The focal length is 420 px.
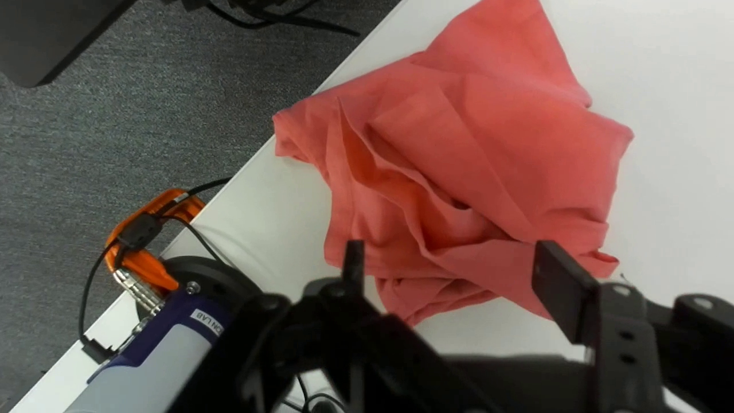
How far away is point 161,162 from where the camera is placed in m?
1.334

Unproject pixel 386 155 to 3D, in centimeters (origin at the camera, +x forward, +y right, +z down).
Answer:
(26.0, 1.1, -3.2)

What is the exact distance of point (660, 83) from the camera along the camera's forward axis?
1.006 ft

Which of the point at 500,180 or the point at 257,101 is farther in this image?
the point at 257,101

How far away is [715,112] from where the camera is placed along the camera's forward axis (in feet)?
1.014

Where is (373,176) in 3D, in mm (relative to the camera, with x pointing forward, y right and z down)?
(263, 3, -19)

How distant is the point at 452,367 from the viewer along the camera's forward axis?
0.085 metres

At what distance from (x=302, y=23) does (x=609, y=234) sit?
0.923 meters

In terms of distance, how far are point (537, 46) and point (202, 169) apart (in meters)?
1.202

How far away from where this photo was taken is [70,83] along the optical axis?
126.3cm

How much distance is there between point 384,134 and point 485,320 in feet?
0.845

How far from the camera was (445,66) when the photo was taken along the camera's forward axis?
0.280 meters

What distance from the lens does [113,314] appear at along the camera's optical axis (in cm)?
50.7

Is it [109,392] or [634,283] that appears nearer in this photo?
[109,392]

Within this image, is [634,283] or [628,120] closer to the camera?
[628,120]

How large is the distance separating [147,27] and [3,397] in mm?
2176

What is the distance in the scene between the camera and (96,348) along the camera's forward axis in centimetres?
40.0

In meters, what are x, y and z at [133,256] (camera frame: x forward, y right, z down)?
(0.428, -0.239, 0.050)

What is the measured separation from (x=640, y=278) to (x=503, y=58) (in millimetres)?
242

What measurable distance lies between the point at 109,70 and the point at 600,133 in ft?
4.478

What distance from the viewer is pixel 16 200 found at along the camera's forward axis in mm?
1515

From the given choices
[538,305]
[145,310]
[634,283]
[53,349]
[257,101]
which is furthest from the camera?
[53,349]

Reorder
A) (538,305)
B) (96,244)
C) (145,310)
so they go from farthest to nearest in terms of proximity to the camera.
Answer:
(96,244), (145,310), (538,305)
